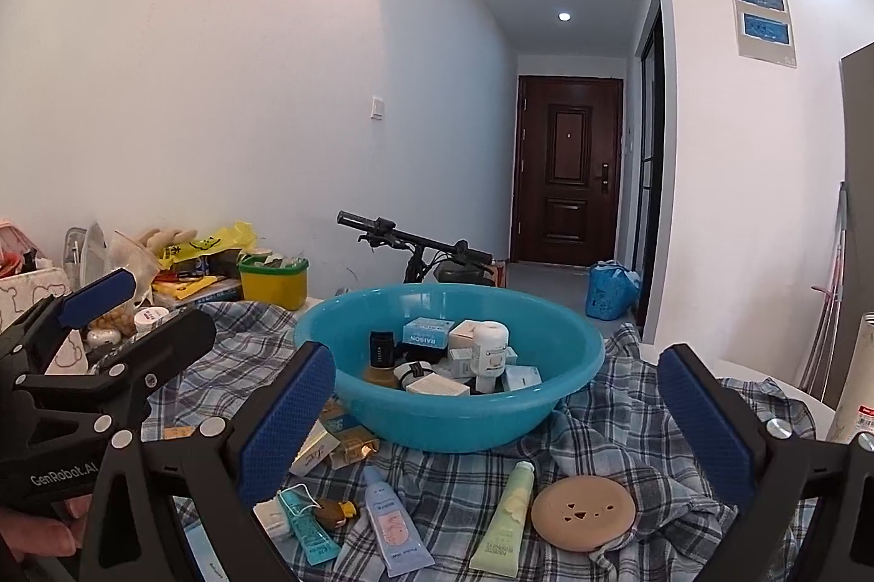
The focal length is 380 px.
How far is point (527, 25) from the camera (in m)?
3.269
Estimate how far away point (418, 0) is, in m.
1.697
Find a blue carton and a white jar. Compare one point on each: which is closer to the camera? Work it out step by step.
Blue carton: at (424, 331), depth: about 47.2 cm
White jar: at (489, 347), depth: about 40.1 cm
Depths: 40.1 < 47.2
Closer: white jar
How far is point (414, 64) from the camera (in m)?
1.782
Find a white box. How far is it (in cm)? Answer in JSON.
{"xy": [434, 384], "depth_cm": 36.6}
